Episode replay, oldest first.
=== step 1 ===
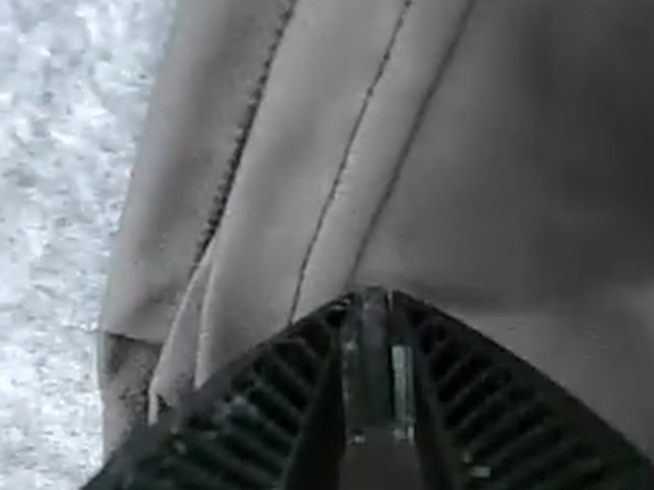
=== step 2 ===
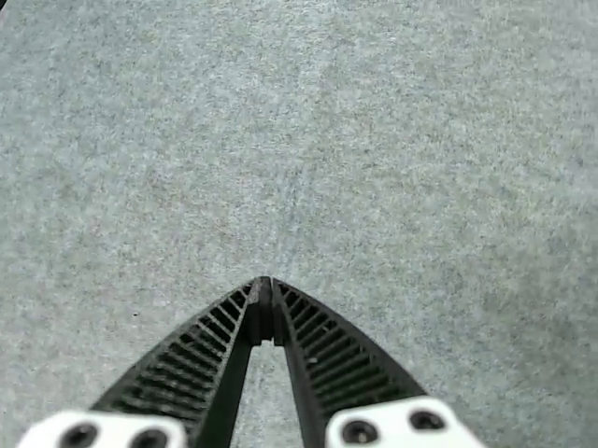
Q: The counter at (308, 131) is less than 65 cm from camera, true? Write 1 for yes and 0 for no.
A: 1
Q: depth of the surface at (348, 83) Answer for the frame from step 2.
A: Its depth is about 36.4 cm.
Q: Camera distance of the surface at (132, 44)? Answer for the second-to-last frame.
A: The camera is 11.6 cm from the surface at (132, 44).
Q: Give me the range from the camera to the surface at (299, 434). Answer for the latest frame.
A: About 27.9 cm.
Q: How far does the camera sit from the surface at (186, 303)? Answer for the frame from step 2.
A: Its depth is about 32.6 cm.
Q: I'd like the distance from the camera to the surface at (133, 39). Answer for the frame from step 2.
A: 43.3 cm, roughly.
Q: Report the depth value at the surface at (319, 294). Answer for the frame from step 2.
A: Estimated at 30.9 cm.
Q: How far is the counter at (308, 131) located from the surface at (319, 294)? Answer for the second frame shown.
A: Approximately 13.7 cm.
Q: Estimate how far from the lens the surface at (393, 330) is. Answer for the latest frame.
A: 29.0 cm or so.
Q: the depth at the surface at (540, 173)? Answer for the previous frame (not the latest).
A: Approximately 11.5 cm.
